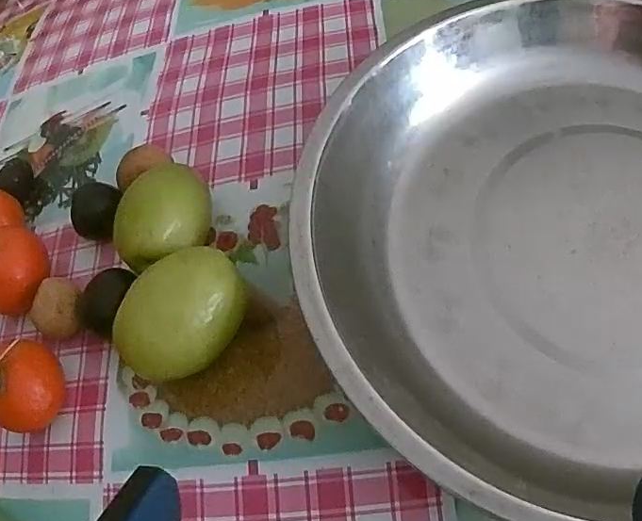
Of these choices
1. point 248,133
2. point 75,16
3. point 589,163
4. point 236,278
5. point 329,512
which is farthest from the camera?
point 75,16

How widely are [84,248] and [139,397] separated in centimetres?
8.4

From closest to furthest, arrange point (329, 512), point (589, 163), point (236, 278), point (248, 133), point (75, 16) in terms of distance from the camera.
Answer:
point (329, 512) → point (236, 278) → point (589, 163) → point (248, 133) → point (75, 16)

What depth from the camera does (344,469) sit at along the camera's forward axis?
17.6cm

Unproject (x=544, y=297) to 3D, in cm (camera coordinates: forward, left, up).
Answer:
(19.0, -7.7, -1.2)

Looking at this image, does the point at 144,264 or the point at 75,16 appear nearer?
the point at 144,264

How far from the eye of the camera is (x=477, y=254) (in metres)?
0.204

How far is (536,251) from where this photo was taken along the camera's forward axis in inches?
7.86

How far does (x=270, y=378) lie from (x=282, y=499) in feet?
0.141

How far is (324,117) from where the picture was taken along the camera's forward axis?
211mm

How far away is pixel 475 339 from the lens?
0.616 ft

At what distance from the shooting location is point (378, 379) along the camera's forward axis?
160 millimetres

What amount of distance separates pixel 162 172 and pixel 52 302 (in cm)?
6.8

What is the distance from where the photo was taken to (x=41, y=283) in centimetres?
22.4

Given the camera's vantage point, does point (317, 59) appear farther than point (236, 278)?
Yes

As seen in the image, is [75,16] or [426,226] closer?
[426,226]

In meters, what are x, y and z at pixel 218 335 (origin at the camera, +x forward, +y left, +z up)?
(0.188, 0.034, -0.024)

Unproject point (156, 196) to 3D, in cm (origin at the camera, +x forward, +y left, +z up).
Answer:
(21.1, 6.2, 2.5)

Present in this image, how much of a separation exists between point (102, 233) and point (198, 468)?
11.3 centimetres

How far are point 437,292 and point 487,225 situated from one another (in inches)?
1.34

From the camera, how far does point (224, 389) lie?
0.200 metres

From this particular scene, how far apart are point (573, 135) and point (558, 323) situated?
3.48 inches

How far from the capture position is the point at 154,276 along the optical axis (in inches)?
7.52
